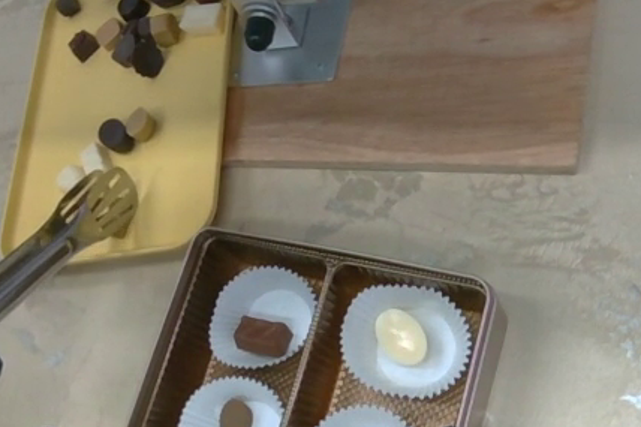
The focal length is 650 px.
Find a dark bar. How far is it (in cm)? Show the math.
Position in the image: (259, 334)
Edges: (234, 332), (289, 342)
Apparent span = √((289 - 234)² + (342 - 332)²) = 56 px
Real span ≈ 3.8 cm
Distance = focal length · real span / apparent span = 650 · 3.8 / 56 = 44.1 cm
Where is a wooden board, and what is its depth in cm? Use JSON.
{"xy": [451, 45], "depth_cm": 44.9}
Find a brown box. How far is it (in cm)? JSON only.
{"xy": [333, 259], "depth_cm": 40.0}
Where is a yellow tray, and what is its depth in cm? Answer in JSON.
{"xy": [168, 180], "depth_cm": 52.0}
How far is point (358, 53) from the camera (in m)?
0.481
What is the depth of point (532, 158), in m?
0.401
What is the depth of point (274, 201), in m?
0.490
